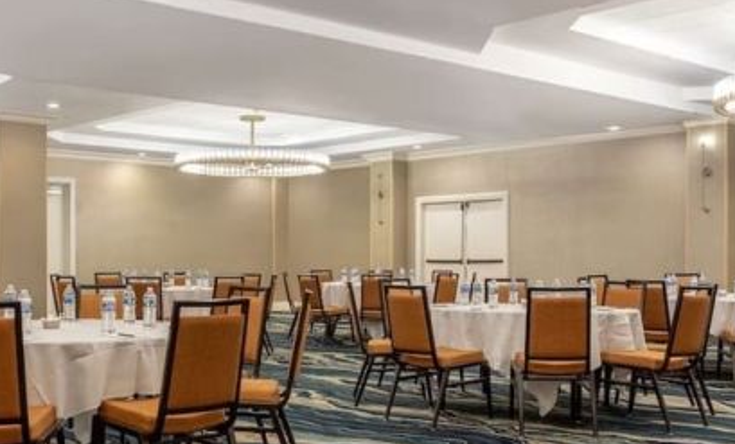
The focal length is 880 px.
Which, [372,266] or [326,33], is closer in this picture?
[326,33]

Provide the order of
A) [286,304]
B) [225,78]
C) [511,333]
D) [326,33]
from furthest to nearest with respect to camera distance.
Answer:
[286,304]
[225,78]
[326,33]
[511,333]

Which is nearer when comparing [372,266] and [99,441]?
[99,441]

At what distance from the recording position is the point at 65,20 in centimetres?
623

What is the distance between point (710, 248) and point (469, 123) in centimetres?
366

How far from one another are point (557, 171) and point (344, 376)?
287 inches

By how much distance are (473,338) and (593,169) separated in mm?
8308

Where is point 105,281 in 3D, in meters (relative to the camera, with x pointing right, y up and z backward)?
(-3.08, -0.69, -10.04)

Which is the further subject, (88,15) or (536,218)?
(536,218)

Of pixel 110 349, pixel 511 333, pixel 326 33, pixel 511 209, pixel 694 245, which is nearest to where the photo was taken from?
pixel 110 349

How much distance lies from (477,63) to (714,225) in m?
5.50

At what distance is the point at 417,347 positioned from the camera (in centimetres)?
585

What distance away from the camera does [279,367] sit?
8.66 meters

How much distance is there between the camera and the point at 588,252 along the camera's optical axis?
550 inches

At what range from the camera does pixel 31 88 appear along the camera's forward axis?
914cm

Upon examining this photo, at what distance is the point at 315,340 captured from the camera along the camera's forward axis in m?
11.4

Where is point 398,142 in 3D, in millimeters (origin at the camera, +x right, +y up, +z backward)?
(498, 1363, -15521)

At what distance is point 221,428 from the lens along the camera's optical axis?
12.3 ft

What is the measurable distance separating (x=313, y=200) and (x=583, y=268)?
5482 millimetres

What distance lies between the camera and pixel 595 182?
45.4 feet

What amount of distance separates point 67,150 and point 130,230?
1.86 metres

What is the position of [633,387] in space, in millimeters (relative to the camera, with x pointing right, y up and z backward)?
(1838, -1163, -6409)

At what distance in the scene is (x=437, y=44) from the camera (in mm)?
7916
